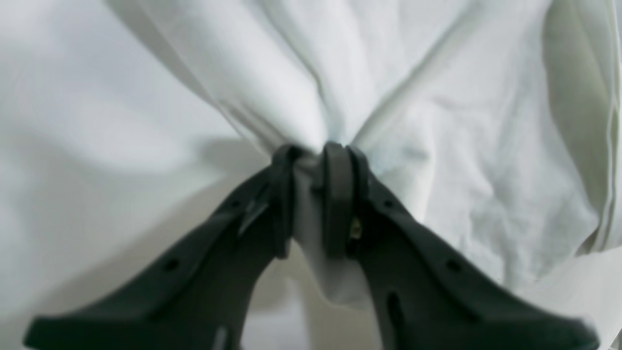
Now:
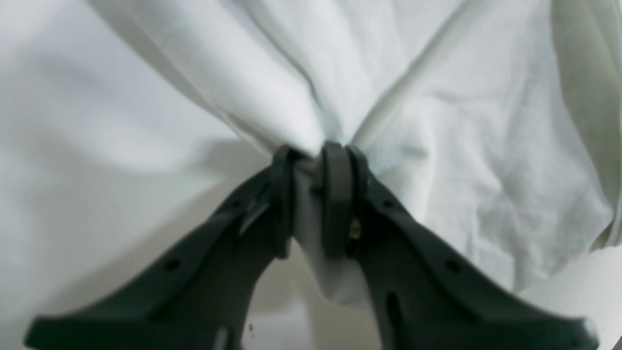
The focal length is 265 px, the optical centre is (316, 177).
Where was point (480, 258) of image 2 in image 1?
hidden
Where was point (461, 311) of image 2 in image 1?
on the gripper
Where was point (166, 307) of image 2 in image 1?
on the gripper
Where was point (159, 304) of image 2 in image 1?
on the gripper
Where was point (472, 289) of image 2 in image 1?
on the gripper
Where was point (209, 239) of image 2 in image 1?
on the gripper
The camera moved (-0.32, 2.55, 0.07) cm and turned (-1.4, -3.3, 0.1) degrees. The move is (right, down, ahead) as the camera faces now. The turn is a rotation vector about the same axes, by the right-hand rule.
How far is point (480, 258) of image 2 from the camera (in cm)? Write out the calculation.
In image 1: hidden, so can't triangulate
Depth ~ 12.8 cm
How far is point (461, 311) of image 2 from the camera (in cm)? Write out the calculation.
In image 1: it moves with the camera, so can't triangulate
Depth ~ 5.0 cm
